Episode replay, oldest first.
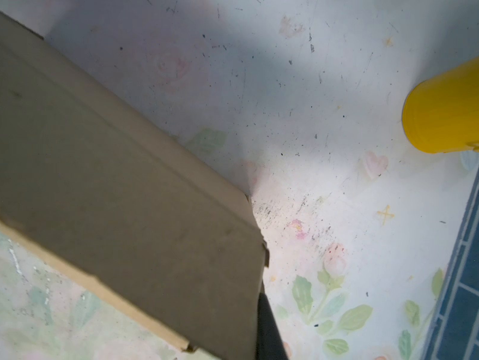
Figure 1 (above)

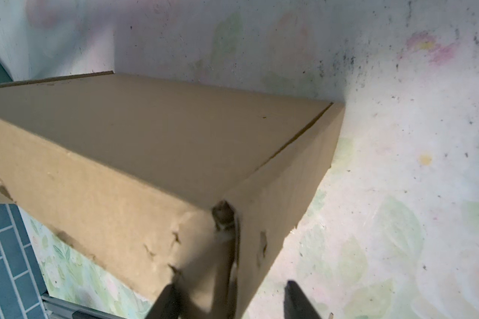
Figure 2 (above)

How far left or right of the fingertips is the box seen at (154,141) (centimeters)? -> Left by 3.2 centimeters.
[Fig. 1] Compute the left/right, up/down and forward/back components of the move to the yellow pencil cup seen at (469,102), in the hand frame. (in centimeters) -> Right by 21.6 centimeters, up by 6.9 centimeters, forward by 14.9 centimeters.
